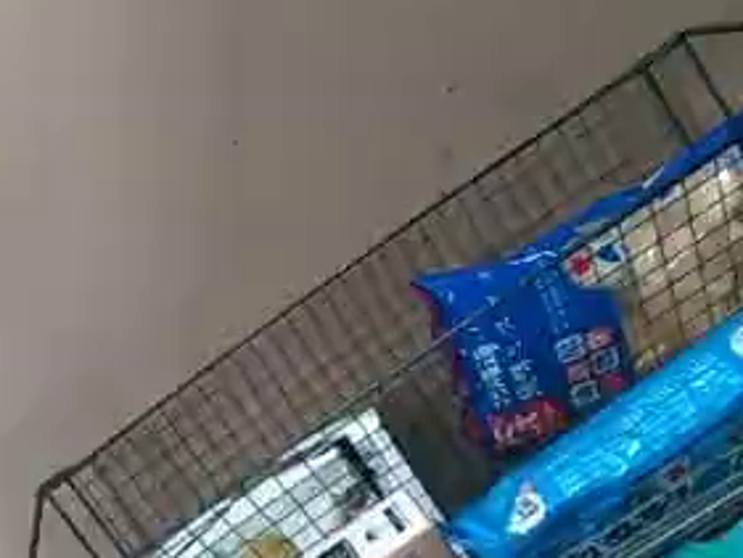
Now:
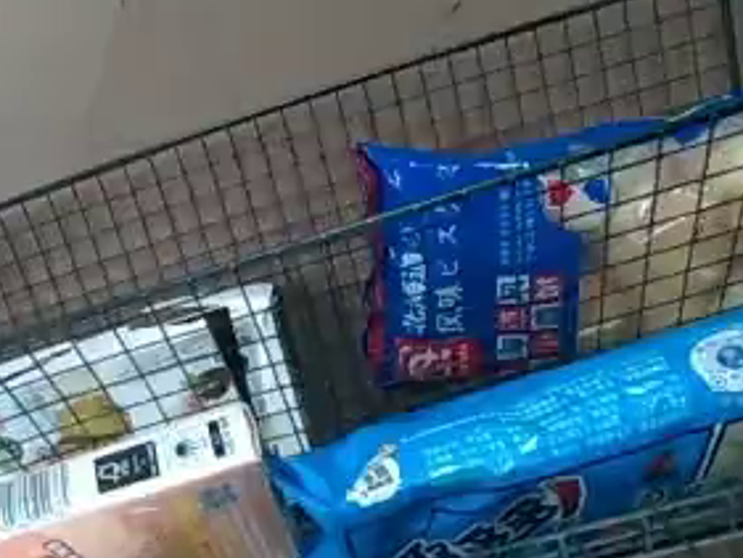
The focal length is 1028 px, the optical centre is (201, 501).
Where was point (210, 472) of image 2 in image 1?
[398, 545]
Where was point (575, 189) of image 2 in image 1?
[594, 258]
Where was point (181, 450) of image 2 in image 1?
[370, 537]
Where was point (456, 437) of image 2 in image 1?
[575, 461]
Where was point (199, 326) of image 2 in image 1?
[333, 454]
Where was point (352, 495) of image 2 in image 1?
[512, 528]
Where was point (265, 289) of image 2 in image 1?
[373, 412]
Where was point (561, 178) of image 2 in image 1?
[583, 254]
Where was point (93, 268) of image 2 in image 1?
[227, 440]
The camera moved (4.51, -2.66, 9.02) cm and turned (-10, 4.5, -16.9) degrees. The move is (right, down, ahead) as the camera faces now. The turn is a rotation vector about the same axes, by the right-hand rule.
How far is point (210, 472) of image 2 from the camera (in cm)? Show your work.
Same point in image 1: (398, 545)
Lens distortion: small
Without the rotation = (398, 545) rotated by (10, -4.5, 16.9) degrees = (322, 411)
Parallax in x = 322 - 210 = 112 px
Pixels from centre = 322 - 201 = 121 px
Depth = (focal length * move right - pixels from centre * move ahead) / parallax = (1028 * 4.51 - 121 * 9.02) / 112 = (4636.28 - 1091.42) / 112 = 3544.86 / 112 = 31.7 cm
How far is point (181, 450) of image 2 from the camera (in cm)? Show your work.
Same point in image 1: (370, 537)
Lens distortion: small
Without the rotation = (370, 537) rotated by (10, -4.5, 16.9) degrees = (298, 396)
Parallax in x = 298 - 181 = 117 px
Pixels from centre = 298 - 201 = 97 px
Depth = (focal length * move right - pixels from centre * move ahead) / parallax = (1028 * 4.51 - 97 * 9.02) / 117 = (4636.28 - 874.94) / 117 = 3761.34 / 117 = 32.1 cm
